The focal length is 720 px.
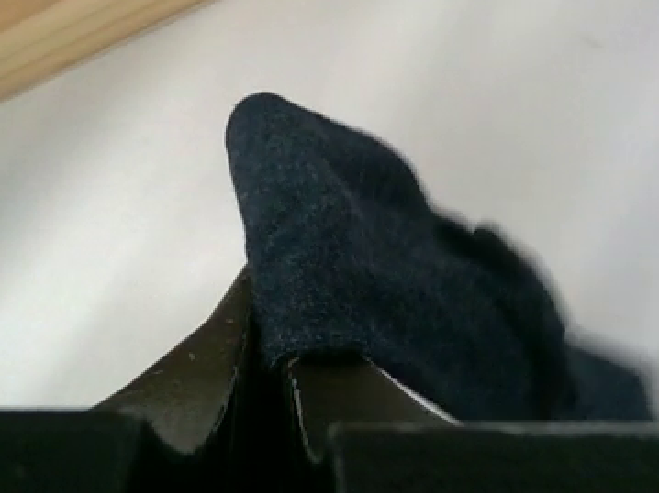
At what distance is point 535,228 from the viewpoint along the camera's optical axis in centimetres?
39.1

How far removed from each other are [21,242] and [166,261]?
0.420 ft

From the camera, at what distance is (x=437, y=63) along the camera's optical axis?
437 millimetres

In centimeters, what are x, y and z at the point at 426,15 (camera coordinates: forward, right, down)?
(44.9, 6.2, -14.7)

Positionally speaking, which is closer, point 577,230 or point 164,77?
point 577,230

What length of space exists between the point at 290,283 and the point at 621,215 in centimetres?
30.6

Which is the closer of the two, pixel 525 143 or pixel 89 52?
pixel 525 143

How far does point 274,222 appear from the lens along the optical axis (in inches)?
4.90

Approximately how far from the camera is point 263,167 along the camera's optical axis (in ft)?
0.435

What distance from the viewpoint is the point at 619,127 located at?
1.280ft

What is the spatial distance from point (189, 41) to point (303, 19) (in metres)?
0.090

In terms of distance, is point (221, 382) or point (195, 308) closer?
point (221, 382)

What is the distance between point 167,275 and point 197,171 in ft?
0.237

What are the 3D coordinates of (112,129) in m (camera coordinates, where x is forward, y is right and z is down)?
(0.513, -0.158, -0.086)

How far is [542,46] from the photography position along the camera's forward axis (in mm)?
417

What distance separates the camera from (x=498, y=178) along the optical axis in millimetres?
405

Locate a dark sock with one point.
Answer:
[380, 262]

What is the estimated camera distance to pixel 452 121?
42.3 cm
